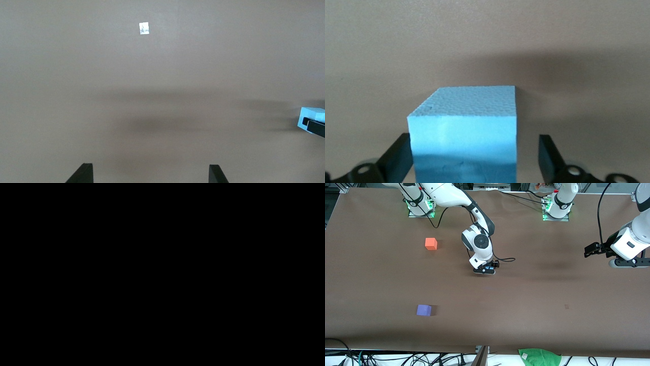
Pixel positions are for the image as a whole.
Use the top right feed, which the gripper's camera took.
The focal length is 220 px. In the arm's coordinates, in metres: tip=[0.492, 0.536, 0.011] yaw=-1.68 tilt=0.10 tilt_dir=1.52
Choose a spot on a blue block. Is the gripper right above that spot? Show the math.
Blue block: at (463, 143)
Where the gripper would land: (478, 139)
Offset right in the picture ≈ 0.000 m
Offset up in the picture ≈ 0.021 m
Picture right, in the arm's axes = (cos(yaw), sin(yaw)) = (cos(-1.68), sin(-1.68)) = (-0.109, -0.994)
Picture up, in the arm's axes = (-sin(yaw), cos(yaw)) = (0.994, -0.109)
Move = offset right × picture right + offset up × picture up = 0.000 × (-0.109, -0.994) + 0.021 × (0.994, -0.109) = (0.021, -0.002) m
New position = tip + move = (0.492, 0.536) + (0.021, -0.002) = (0.513, 0.534) m
Length of the move = √(0.021² + (-0.002)²) = 0.021 m
Lined up (within 0.02 m)? 0.021 ≥ 0.02, so no
